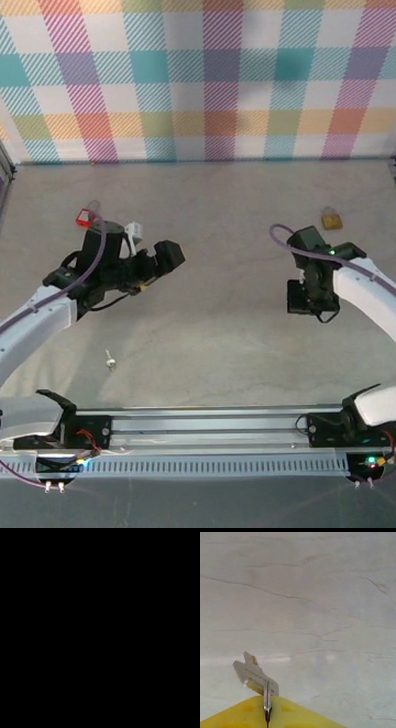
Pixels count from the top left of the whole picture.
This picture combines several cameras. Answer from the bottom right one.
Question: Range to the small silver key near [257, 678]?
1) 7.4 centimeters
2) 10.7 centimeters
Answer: 2

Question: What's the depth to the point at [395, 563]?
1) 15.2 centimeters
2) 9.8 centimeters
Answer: 1

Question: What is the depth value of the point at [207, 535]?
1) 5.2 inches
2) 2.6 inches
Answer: 1

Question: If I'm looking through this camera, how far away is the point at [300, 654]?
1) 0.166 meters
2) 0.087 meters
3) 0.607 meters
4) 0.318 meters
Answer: 1

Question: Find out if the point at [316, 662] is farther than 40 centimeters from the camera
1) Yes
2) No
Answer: 2

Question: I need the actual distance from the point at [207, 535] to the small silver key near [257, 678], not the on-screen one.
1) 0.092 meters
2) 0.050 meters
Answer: 1

